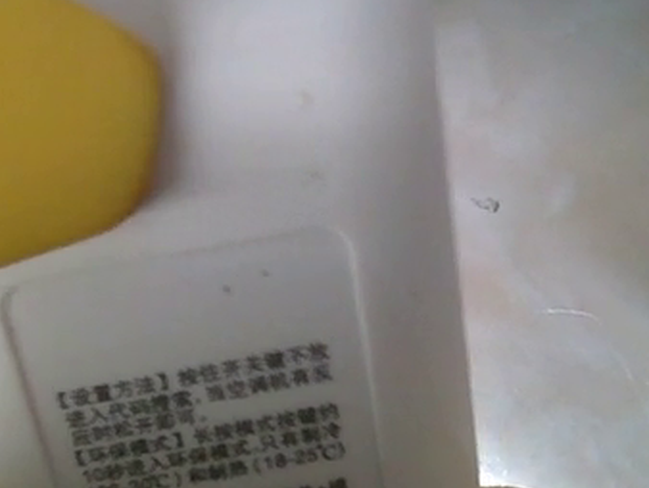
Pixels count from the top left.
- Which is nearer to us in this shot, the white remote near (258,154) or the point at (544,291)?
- The nearer to the camera, of the white remote near (258,154) and the point at (544,291), is the white remote near (258,154).
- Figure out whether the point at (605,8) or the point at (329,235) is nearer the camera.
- Comparing how far the point at (329,235) and the point at (605,8) are from the camera, the nearer is the point at (329,235).
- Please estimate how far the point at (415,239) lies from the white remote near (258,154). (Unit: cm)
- The straight-line distance between the point at (415,239) and the white remote near (258,154) is 1.7 centimeters.
